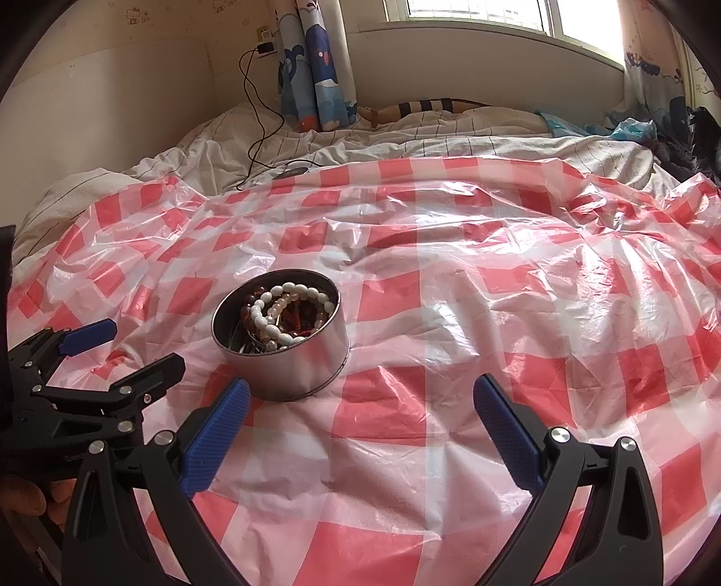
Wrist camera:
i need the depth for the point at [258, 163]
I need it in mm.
651
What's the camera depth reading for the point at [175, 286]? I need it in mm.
281
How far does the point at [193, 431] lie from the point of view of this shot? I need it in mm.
69
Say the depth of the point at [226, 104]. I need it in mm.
847
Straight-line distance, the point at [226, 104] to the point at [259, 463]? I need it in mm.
1281
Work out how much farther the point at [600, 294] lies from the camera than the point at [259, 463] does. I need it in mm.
32
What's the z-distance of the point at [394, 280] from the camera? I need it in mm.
260
